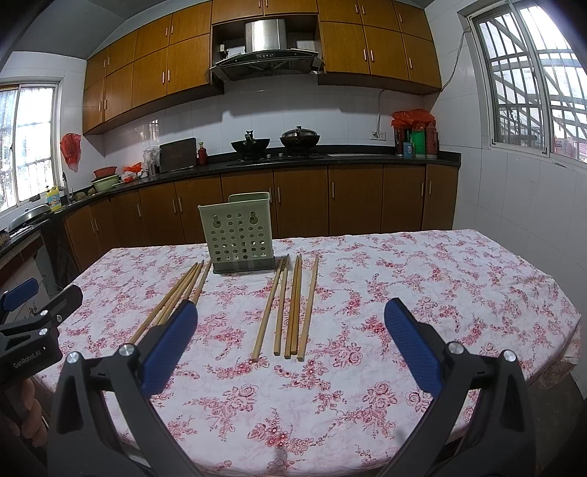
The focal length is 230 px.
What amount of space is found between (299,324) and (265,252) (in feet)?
0.575

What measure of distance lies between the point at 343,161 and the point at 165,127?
1.771 metres

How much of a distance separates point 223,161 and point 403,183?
157.1 cm

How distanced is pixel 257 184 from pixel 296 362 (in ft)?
4.591

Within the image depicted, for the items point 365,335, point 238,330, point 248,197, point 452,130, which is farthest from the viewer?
point 452,130

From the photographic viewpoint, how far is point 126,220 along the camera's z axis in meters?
1.573

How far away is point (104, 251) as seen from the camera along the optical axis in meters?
1.417

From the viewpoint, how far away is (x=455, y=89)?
1.181 meters

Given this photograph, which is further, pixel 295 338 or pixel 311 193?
pixel 311 193

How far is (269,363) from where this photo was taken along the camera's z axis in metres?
0.236

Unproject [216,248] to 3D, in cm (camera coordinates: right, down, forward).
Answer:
(-14.5, 1.8, 41.7)

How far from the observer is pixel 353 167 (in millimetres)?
1474

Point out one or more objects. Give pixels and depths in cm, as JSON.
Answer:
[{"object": "green perforated utensil holder", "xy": [239, 233], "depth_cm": 40.7}]

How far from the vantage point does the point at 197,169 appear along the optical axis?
5.399 feet

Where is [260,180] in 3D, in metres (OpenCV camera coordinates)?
(-0.218, -0.405, 1.501)

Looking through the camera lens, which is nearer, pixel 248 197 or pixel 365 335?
pixel 365 335

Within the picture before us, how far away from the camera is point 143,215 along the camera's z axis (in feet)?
5.126

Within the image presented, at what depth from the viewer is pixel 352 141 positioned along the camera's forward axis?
1.909 m
